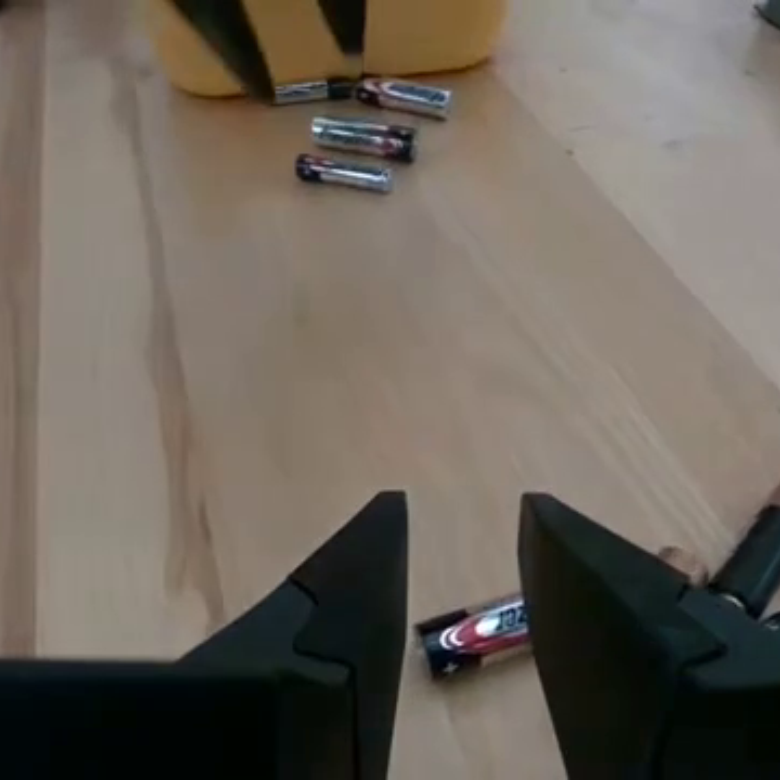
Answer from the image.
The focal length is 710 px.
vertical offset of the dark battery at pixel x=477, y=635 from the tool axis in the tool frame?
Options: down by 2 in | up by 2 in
down by 2 in

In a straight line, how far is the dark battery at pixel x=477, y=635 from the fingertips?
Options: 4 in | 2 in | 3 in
3 in

